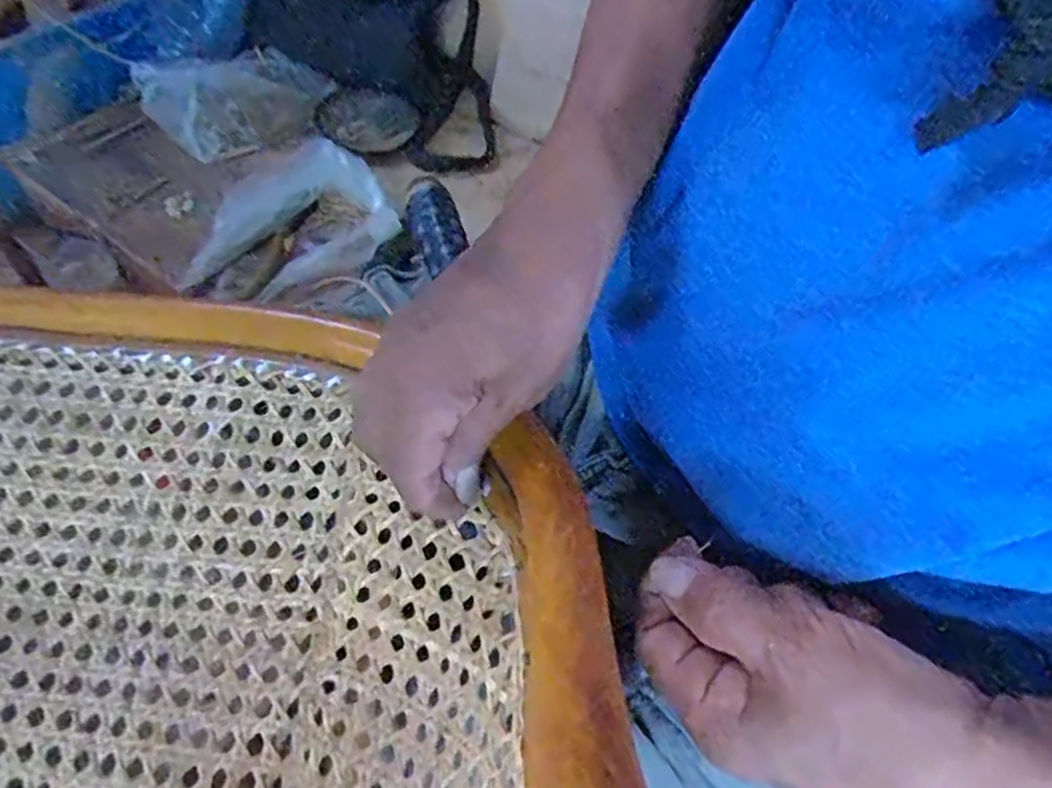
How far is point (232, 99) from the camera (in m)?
0.650
